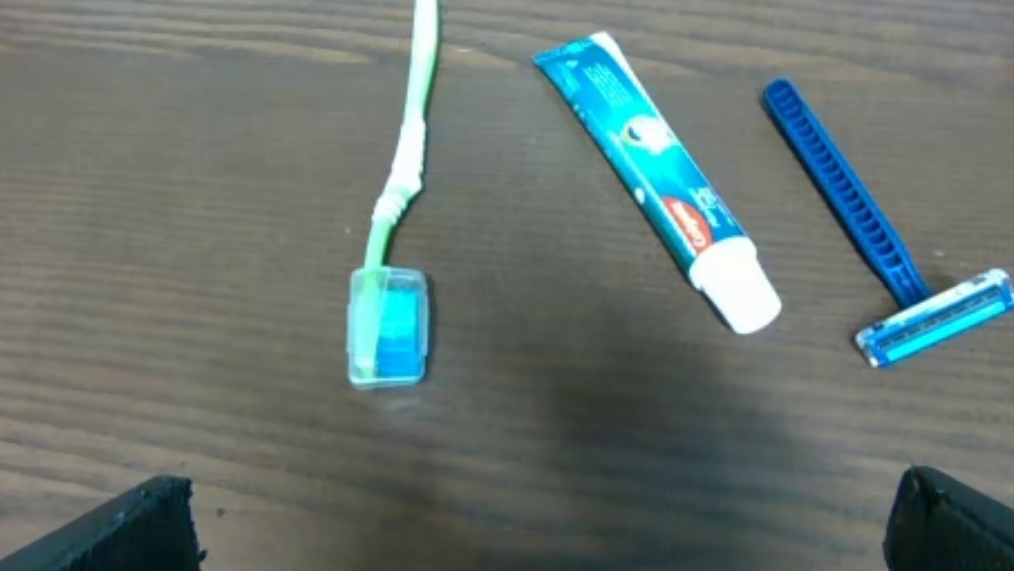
Side to side, the width of the toothpaste tube is about 2.3 cm.
Measured from the camera, the farther of the blue razor and the toothpaste tube is the toothpaste tube.
